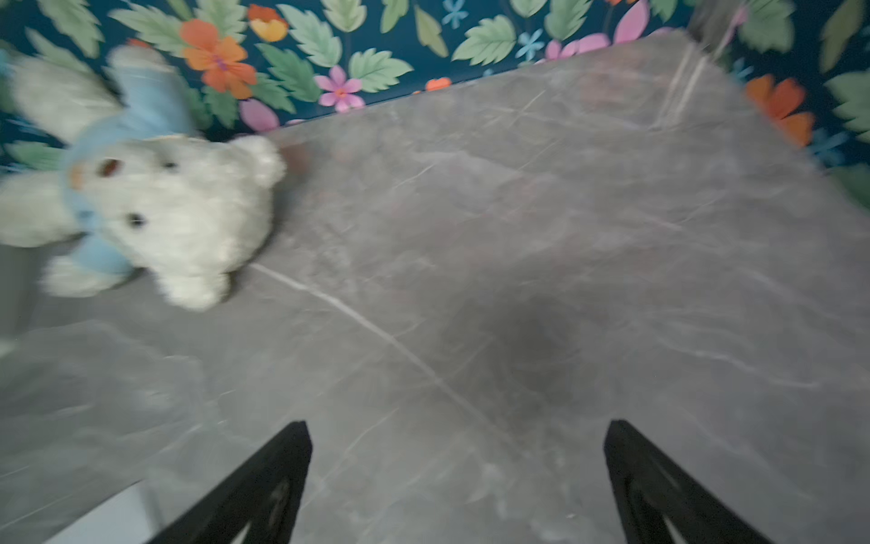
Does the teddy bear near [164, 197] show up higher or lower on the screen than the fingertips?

In the shot, the teddy bear near [164, 197] appears higher than the fingertips.

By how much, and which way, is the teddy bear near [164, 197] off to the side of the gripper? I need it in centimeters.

Just about 22.3 cm left.

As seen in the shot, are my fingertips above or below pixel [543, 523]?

The fingertips appear above pixel [543, 523] in the shot.

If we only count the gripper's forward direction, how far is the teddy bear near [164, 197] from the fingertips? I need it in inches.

Something like 6.6 in.

